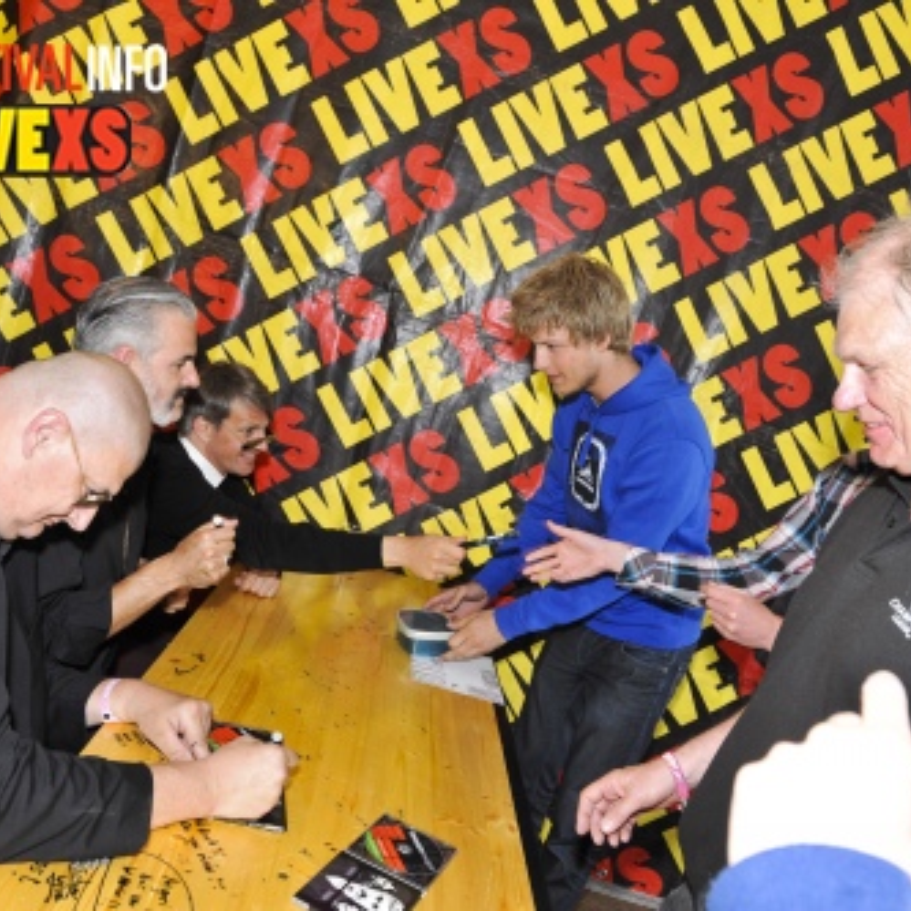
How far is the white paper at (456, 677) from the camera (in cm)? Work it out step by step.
Edges: (411, 676), (498, 678)
True span: about 19.8 cm
Span in the image = sqrt((498 - 411)^2 + (678 - 676)^2) = 87 px
Focal length: about 1070 px
Depth = focal length * true span / span in the image = 1070 * 19.8 / 87 = 243.5 cm
